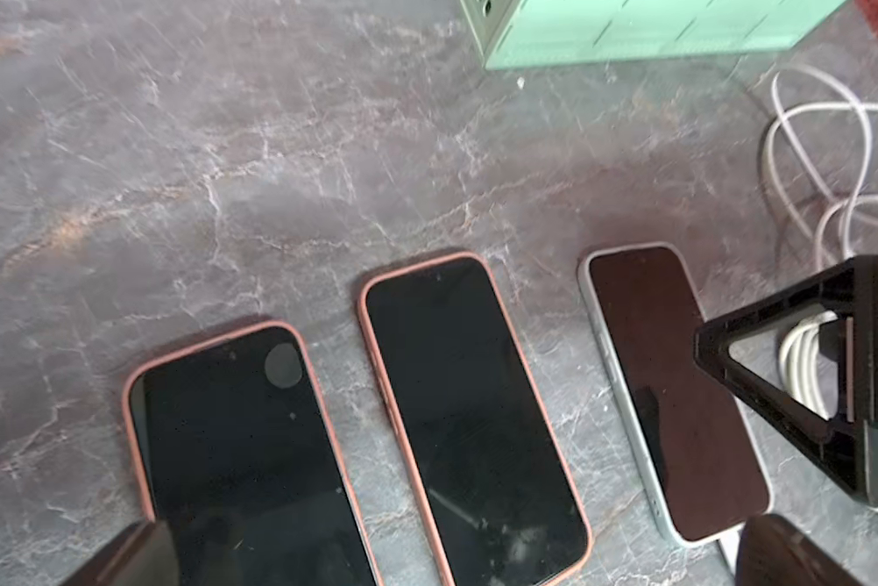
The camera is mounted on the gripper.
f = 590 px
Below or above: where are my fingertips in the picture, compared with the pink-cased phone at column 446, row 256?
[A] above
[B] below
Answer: B
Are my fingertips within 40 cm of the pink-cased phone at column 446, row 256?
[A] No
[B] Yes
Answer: B
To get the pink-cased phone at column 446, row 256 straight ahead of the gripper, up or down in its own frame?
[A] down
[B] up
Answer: A
